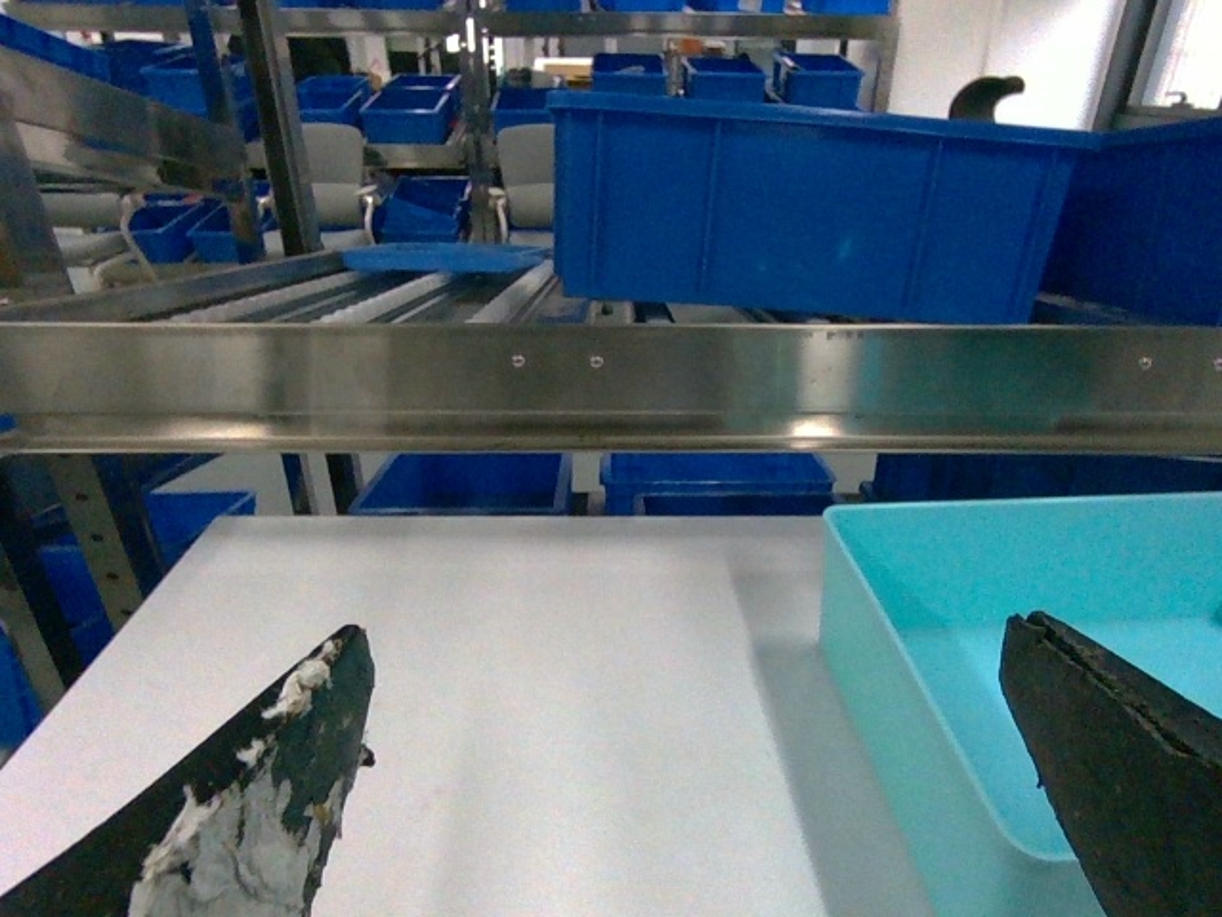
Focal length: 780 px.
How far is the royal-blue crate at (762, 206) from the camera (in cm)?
68.8
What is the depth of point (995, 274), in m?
0.695
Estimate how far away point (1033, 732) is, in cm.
9.6
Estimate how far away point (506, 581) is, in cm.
58.0
